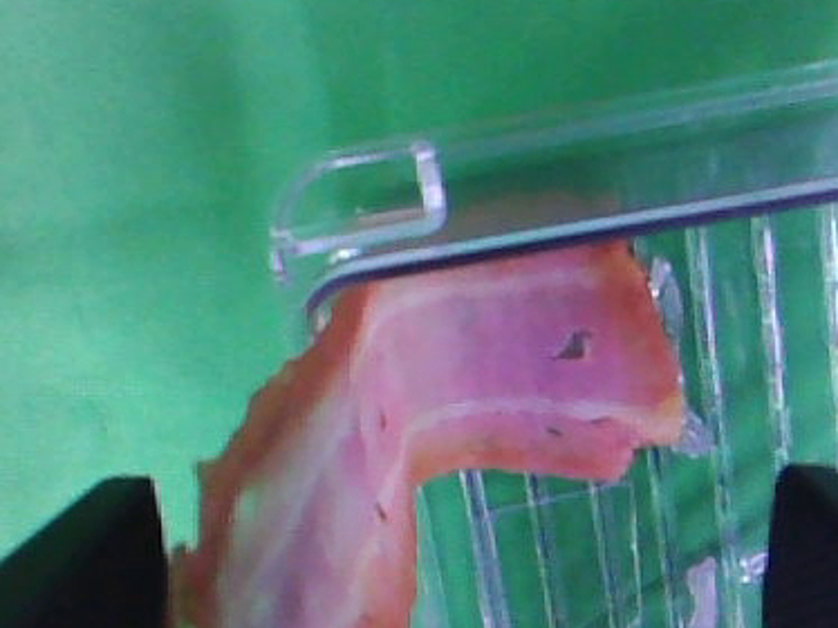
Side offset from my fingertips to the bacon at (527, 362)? 1.2 cm to the right
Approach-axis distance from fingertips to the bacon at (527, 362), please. 6.6 cm
